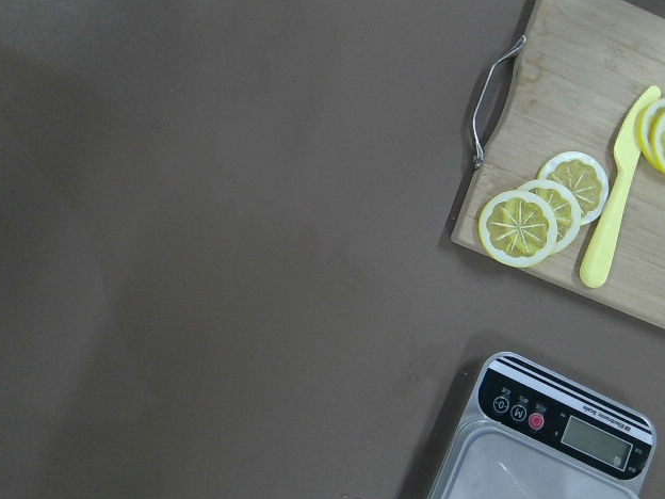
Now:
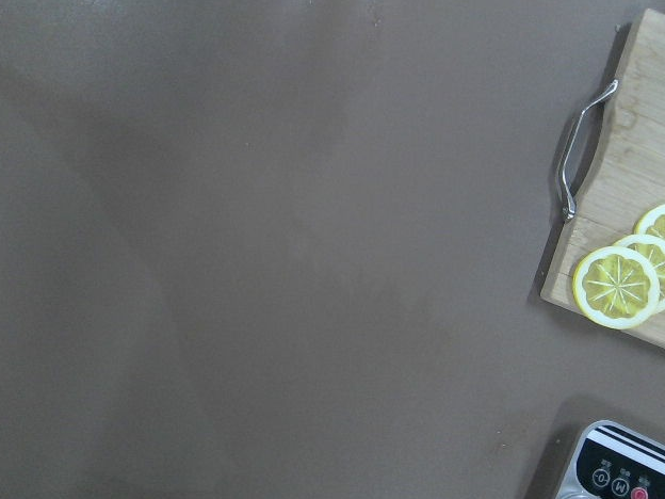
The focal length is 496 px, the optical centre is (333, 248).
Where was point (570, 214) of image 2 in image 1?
[479, 162]
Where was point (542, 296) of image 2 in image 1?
[452, 239]
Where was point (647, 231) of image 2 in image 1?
[548, 177]
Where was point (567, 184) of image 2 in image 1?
[477, 134]
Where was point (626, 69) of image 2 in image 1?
[533, 26]
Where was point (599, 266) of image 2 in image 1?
[502, 208]
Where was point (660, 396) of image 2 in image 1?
[560, 332]
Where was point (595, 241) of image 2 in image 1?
[500, 186]
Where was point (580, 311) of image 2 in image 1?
[484, 252]
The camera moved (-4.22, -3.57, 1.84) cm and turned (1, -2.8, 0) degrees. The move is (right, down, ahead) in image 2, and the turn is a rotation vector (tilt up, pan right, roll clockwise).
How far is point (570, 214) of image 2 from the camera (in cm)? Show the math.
In image 1: (479, 162)
Lens distortion: small
Without the rotation = (479, 162) rotated by (-1, 2.8, 0) degrees = (505, 170)
Parallax in x = 505 - 570 = -65 px
Pixels from centre = 505 - 333 = 172 px
Depth = (focal length * move right - pixels from centre * move ahead) / parallax = (496 * (-4.22) - 172 * 1.84) / (-65) = (-2093.12 - 316.48) / (-65) = -2409.6 / (-65) = 37.1 cm
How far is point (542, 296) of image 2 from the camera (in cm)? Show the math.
In image 1: (452, 239)
Lens distortion: small
Without the rotation = (452, 239) rotated by (-1, 2.8, 0) degrees = (478, 248)
Parallax in x = 478 - 542 = -64 px
Pixels from centre = 478 - 333 = 145 px
Depth = (focal length * move right - pixels from centre * move ahead) / parallax = (496 * (-4.22) - 145 * 1.84) / (-64) = (-2093.12 - 266.8) / (-64) = -2359.92 / (-64) = 36.9 cm
